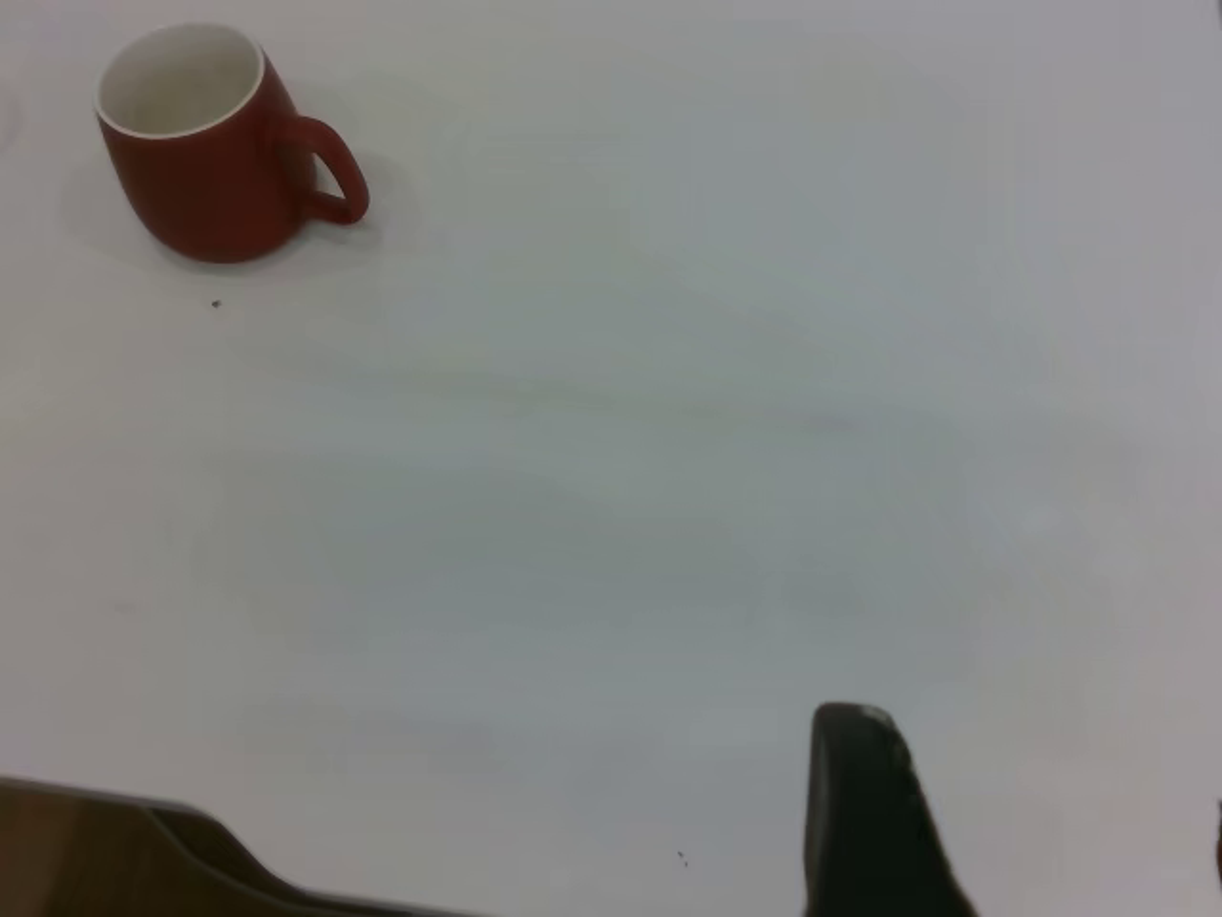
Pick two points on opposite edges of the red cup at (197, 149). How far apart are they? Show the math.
True size ≈ 9.3 cm
Edge pixels: (118, 181), (294, 111)
Size in the image = sqrt((294 - 118)^2 + (181 - 111)^2) = 189 px
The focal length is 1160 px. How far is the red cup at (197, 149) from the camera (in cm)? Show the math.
Distance from the camera = focal length * true size / size in the image = 1160 * 9.3 / 189 = 57.1 cm
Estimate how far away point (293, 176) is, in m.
0.57
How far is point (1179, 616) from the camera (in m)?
0.49
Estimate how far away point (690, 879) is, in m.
0.45
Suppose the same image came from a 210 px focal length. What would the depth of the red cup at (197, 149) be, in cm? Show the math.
Distance from the camera = focal length * true size / size in the image = 210 * 9.3 / 189 = 10.3 cm
